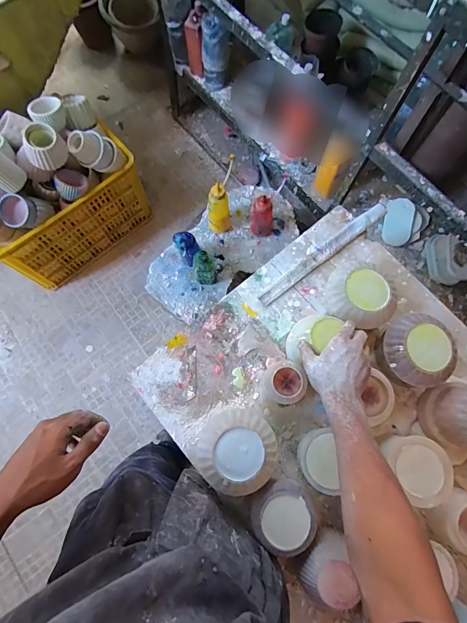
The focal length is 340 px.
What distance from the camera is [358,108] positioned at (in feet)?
5.10

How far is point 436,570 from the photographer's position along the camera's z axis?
31.8 centimetres

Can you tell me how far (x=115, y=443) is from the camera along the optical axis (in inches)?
51.75

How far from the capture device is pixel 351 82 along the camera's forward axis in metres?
1.48

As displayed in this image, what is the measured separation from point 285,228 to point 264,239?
0.272ft

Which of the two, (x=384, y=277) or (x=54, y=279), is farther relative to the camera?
(x=54, y=279)

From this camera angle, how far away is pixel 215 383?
2.156 feet

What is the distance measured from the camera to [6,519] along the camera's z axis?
341 mm

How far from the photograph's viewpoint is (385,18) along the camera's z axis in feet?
4.42

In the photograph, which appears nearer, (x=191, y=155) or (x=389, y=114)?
(x=389, y=114)

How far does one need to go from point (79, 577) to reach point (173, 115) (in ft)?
6.02

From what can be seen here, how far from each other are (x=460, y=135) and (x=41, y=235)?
1.47 metres

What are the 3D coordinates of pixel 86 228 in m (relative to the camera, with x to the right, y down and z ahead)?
(-0.573, -0.321, 1.310)

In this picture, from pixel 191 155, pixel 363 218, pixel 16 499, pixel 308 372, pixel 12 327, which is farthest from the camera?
pixel 191 155

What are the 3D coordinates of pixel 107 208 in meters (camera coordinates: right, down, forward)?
(-0.488, -0.399, 1.302)

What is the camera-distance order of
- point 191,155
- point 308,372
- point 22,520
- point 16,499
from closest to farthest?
point 16,499 → point 308,372 → point 22,520 → point 191,155

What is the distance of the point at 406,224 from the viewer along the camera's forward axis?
1157 millimetres

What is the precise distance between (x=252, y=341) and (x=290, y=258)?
201 millimetres

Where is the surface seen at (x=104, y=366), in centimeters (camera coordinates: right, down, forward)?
(-52.9, 22.5, 138.4)

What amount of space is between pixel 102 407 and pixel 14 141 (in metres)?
0.97

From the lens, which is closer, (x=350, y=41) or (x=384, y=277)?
(x=384, y=277)

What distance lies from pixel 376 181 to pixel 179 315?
0.88 m

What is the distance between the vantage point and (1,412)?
1326 mm
